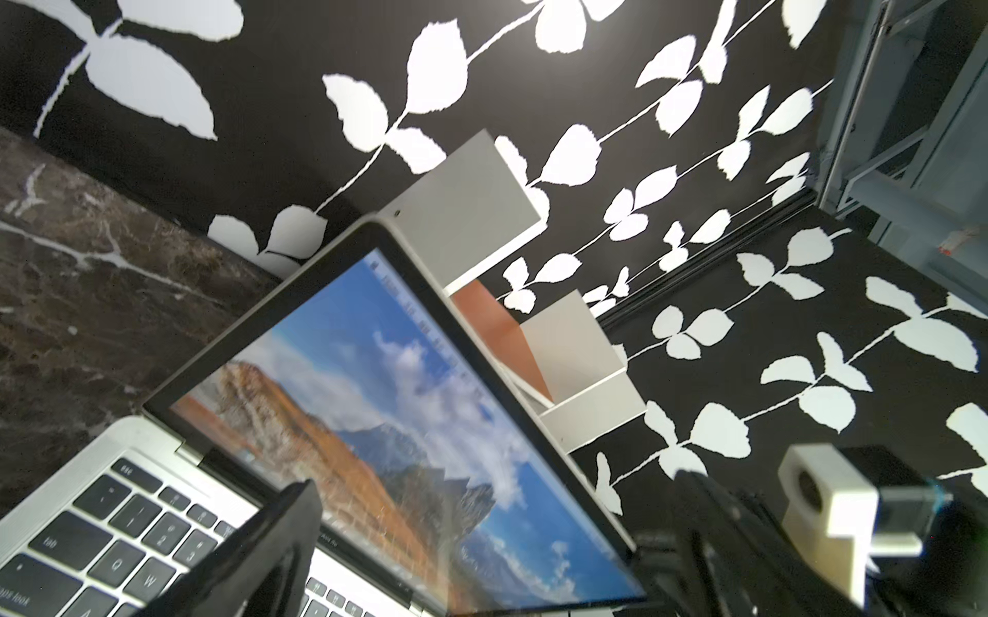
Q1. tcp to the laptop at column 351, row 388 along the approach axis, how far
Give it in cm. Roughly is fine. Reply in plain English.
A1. The fingertips would draw even with the laptop at column 351, row 388 after a forward move of 9 centimetres.

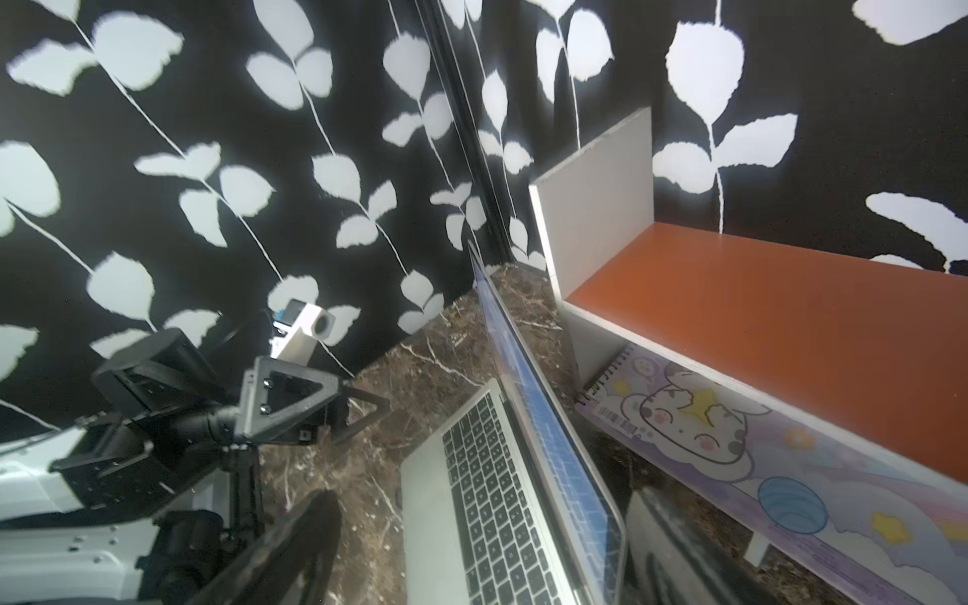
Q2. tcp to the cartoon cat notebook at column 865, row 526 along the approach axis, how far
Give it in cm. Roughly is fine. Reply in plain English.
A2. The fingertips would draw even with the cartoon cat notebook at column 865, row 526 after a forward move of 9 centimetres.

